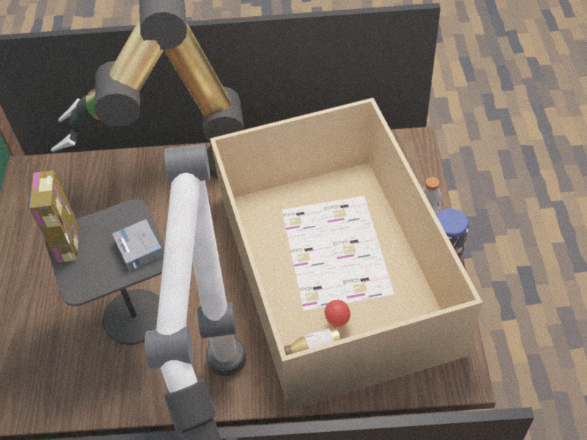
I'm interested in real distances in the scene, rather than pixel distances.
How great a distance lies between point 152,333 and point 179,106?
996mm

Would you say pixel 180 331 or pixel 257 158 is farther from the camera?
pixel 257 158

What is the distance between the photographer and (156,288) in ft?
5.878

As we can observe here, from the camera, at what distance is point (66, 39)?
6.335 ft

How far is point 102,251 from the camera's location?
153.4 centimetres

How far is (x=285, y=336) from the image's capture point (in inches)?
66.63

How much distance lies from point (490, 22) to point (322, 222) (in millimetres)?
2109

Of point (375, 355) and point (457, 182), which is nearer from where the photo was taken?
point (375, 355)

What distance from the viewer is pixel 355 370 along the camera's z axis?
153.7 cm

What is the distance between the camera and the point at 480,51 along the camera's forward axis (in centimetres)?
345.4

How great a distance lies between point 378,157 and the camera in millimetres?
1889

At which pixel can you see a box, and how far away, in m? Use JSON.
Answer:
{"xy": [54, 215], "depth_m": 1.411}

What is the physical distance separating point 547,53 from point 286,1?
1256 mm

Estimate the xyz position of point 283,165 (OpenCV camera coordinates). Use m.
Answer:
(-0.025, -0.136, 1.906)

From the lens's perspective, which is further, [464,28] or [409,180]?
[464,28]

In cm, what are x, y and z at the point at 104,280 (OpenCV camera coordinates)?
(-36.7, 11.8, 149.1)

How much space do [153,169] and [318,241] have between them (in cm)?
49.7

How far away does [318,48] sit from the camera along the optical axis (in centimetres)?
199.4
